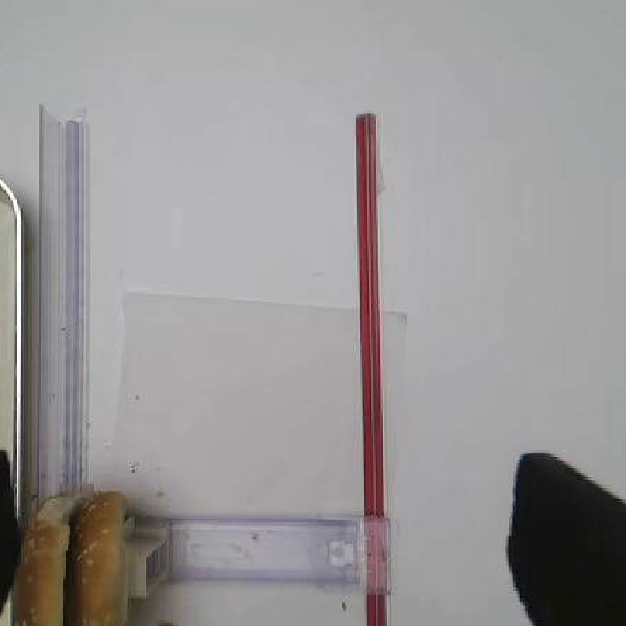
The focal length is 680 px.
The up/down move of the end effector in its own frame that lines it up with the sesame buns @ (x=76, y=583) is 142 mm down.
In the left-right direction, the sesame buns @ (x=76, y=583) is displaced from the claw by 80 mm to the left.
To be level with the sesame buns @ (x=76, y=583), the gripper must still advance 136 mm.
